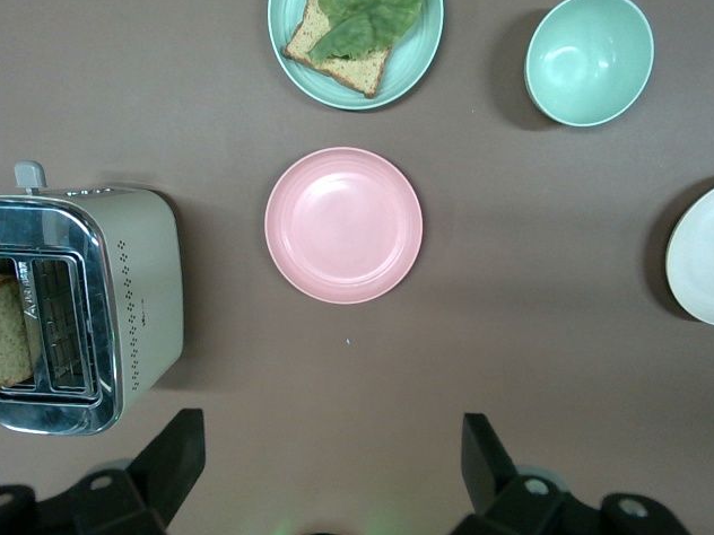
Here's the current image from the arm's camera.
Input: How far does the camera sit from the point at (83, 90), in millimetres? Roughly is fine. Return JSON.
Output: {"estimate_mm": 543}
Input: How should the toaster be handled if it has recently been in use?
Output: It should be allowed to cool before its metal surfaces are touched.
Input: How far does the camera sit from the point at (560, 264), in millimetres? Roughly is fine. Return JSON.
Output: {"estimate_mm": 569}
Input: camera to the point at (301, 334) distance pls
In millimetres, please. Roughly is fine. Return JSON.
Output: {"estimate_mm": 609}
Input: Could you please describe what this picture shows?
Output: The picture shows a tabletop viewed from above with a toaster holding bread, a pink plate, a plate with bread and green leaves, an empty bowl, part of a white dish, and dark gripper parts along the bottom edge.
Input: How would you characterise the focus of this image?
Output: The image is reasonably sharp, with the outlines of the objects clearly visible.
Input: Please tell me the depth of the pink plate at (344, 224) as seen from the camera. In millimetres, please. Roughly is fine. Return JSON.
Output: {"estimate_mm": 567}
